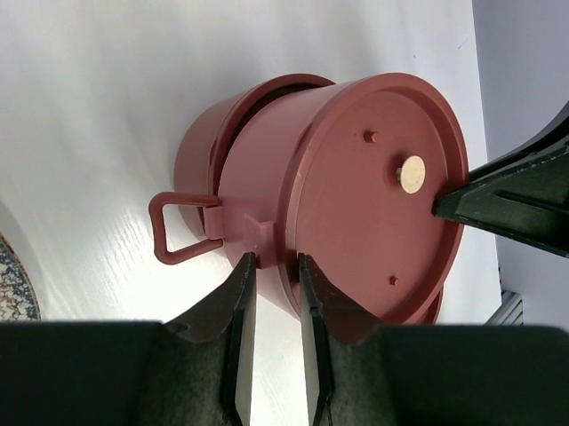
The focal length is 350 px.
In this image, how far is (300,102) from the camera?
0.168 m

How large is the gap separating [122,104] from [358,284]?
211 millimetres

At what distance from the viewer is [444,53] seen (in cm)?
47.7

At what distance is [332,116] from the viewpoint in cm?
14.6

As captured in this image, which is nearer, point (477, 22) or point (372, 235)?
point (372, 235)

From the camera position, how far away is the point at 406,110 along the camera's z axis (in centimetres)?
18.6

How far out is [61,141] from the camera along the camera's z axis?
0.773 ft

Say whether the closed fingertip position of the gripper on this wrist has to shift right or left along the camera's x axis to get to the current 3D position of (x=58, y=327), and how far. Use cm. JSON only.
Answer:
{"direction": "left", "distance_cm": 2.0}

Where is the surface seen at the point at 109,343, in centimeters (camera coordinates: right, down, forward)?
(-1.6, 1.2, 3.2)

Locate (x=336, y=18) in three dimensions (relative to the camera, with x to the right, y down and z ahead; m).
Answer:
(0.053, -0.208, 0.361)

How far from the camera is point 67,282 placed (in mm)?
247

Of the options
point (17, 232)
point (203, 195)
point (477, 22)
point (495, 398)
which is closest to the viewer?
point (495, 398)

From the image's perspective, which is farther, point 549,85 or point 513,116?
point 513,116

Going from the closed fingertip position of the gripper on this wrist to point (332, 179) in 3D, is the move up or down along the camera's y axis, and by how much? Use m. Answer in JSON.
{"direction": "up", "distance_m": 0.037}

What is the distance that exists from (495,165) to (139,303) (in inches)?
11.08

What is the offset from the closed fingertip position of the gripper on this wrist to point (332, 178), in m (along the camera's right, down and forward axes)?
(0.024, -0.037, 0.016)

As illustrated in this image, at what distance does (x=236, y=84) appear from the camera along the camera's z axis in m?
0.305

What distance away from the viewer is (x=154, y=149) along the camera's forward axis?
0.890 feet

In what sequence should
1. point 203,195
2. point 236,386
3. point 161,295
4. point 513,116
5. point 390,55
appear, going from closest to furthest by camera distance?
point 236,386 → point 203,195 → point 161,295 → point 390,55 → point 513,116

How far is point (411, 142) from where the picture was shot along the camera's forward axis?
0.193m

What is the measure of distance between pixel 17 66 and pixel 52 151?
2.16 inches

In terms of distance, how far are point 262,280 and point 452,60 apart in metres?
0.482

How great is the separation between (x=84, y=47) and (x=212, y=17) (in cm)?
10.4

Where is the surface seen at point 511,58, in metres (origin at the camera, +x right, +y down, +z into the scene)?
(0.372, -0.261, 0.565)

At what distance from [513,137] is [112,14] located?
644 mm

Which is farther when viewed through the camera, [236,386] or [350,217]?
[350,217]

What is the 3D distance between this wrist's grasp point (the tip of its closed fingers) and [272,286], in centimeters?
1.4
